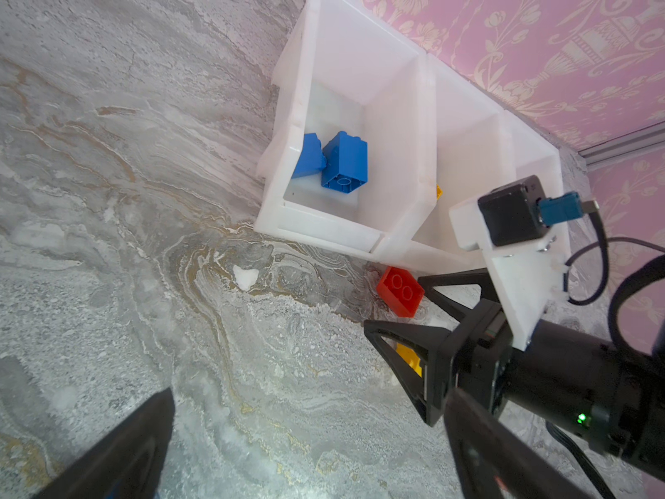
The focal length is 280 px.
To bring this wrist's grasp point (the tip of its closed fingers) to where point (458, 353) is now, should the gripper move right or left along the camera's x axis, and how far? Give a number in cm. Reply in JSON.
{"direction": "right", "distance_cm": 8.4}

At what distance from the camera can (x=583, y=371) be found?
0.572 feet

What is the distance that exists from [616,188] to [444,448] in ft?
2.283

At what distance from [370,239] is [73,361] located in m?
0.219

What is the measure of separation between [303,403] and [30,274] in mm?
203

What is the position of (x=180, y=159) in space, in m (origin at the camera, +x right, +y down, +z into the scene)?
(-0.119, -0.065, 0.207)

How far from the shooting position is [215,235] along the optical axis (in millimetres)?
214

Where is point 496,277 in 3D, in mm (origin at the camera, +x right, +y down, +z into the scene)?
(101, 16, 183)

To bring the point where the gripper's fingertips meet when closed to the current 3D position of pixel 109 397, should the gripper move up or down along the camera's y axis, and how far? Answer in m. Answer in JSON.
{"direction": "down", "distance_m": 0.037}

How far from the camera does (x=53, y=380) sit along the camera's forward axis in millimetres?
152

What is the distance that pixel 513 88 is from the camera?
0.514 m

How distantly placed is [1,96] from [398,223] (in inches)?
11.09

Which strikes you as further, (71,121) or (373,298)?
(373,298)

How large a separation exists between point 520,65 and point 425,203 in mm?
405

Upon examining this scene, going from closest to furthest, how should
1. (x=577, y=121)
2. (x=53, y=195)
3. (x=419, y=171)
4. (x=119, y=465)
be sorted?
(x=119, y=465) < (x=53, y=195) < (x=419, y=171) < (x=577, y=121)

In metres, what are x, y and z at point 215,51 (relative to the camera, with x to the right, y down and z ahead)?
(-0.104, -0.163, 0.237)

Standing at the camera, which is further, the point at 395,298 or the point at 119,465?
the point at 395,298

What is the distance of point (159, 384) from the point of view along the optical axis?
0.590ft

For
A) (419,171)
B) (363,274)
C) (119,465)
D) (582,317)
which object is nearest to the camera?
(119,465)

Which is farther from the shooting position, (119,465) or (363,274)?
(363,274)

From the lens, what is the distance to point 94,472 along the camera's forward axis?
5.9cm

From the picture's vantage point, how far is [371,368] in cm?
27.4

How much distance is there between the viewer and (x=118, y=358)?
0.557 feet

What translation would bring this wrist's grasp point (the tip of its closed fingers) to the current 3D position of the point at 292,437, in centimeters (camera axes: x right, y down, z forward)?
(-2.3, 9.0, 12.9)

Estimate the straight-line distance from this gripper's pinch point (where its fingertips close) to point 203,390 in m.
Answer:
0.136

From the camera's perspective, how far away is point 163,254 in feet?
0.630
